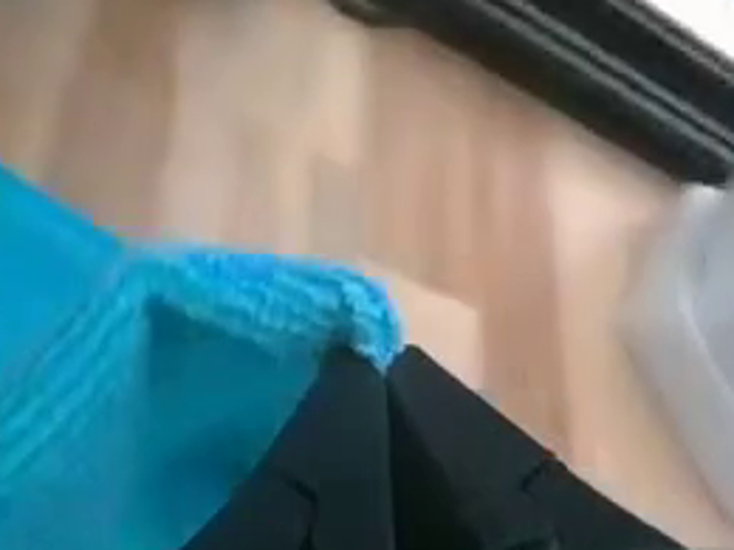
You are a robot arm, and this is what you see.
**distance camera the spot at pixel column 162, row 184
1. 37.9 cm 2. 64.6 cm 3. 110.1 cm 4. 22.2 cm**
4.

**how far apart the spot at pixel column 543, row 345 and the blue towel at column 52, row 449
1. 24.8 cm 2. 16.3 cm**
2.

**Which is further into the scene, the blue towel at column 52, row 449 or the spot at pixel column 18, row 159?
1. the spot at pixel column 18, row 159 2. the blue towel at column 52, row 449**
1.

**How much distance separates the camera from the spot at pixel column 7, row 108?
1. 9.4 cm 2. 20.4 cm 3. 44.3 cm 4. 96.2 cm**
2.

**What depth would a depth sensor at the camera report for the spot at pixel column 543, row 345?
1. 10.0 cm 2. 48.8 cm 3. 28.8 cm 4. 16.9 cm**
3.

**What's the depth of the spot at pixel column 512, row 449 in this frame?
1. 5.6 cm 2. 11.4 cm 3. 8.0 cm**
3.

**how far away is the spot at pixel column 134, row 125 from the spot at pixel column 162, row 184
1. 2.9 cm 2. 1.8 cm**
2.

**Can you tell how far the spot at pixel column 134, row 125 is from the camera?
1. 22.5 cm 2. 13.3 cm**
1.

